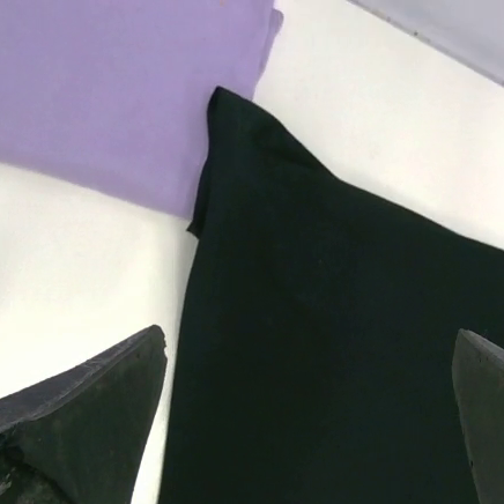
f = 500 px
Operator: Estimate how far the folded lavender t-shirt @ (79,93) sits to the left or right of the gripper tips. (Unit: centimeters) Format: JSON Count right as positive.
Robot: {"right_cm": -17.7}
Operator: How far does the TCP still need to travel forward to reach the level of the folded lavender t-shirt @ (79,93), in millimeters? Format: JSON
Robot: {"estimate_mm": 268}
